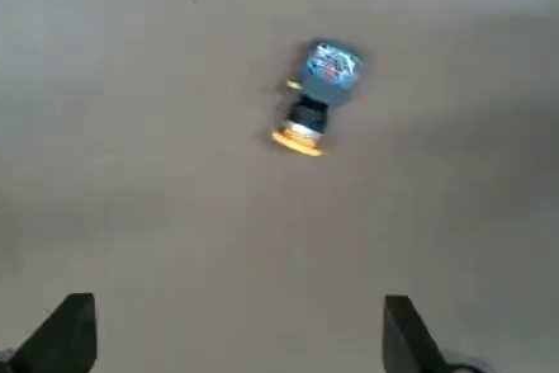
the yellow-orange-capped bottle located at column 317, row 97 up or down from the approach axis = up
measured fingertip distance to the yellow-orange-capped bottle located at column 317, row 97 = 0.207m
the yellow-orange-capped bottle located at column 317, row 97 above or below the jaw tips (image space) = above
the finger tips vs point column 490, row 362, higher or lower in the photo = higher
